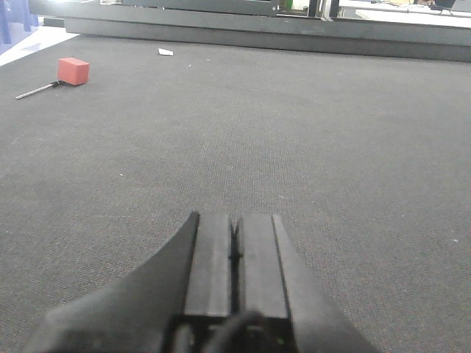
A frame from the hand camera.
Query: Between the white scrap and the thin rod, how far is it in millimetres? Just the number.
Result: 385
Query: To grasp the small red block, what opening width is needed in millimetres? Just the number.
Result: 48
Query: Which one is deeper in the image, the white scrap or the small red block?
Result: white scrap
Query: What depth does the camera see the thin rod at in millimetres? Just the number.
Result: 553
